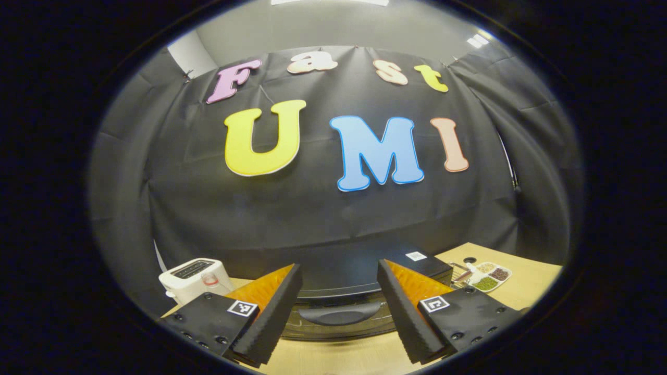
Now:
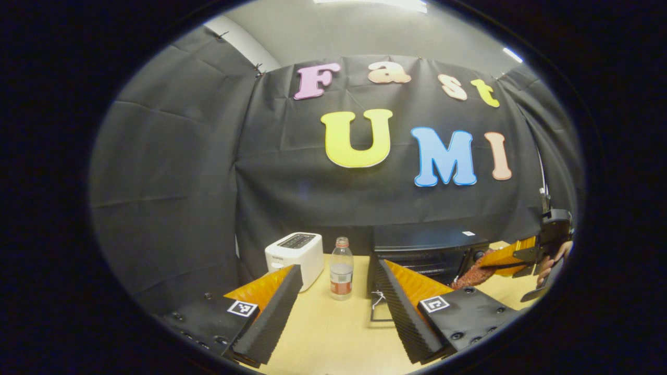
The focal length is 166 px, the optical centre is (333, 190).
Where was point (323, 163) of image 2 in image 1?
[226, 174]
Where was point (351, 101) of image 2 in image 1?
[262, 97]
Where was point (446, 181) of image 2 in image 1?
[382, 181]
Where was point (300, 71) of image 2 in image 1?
[221, 72]
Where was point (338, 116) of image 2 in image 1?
[242, 115]
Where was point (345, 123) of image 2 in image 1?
[248, 122]
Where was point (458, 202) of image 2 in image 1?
[403, 206]
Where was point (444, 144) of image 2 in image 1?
[375, 134]
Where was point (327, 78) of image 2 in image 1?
[243, 76]
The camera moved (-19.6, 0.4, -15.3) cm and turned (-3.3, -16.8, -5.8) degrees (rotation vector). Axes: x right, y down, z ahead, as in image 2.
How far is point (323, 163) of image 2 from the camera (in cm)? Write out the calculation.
Match in image 1: (226, 174)
Lens distortion: too large to triangulate
Estimated depth ≈ 78.5 cm
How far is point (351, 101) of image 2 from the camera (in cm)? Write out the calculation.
Match in image 1: (262, 97)
Lens distortion: too large to triangulate
Estimated depth ≈ 79.4 cm
